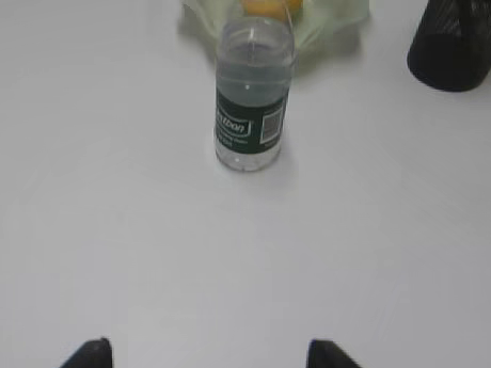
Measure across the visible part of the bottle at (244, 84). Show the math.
Physical size ~ 5.5 cm
Edges: (215, 84), (289, 86)
Apparent size = sqrt((289 - 215)**2 + (86 - 84)**2) = 74 px
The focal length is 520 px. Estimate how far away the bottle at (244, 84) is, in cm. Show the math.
Depth = focal length * physical size / apparent size = 520 * 5.5 / 74 = 38.6 cm
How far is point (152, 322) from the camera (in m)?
0.380
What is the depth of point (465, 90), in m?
0.513
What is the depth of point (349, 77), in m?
0.527
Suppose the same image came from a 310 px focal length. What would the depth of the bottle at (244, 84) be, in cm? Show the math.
Depth = focal length * physical size / apparent size = 310 * 5.5 / 74 = 23.0 cm
